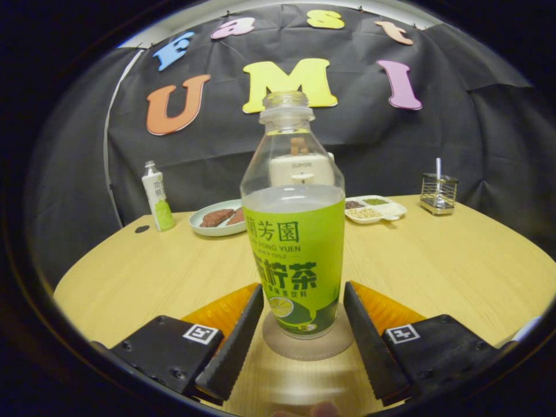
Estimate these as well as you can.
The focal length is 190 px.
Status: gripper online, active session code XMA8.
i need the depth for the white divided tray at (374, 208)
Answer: 398 millimeters
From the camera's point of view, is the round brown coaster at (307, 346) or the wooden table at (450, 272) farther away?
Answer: the wooden table
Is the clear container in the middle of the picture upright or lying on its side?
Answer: It is standing upright.
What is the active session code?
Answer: XMA8
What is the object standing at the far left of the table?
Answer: Bottle
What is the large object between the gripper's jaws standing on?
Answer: A round brown coaster
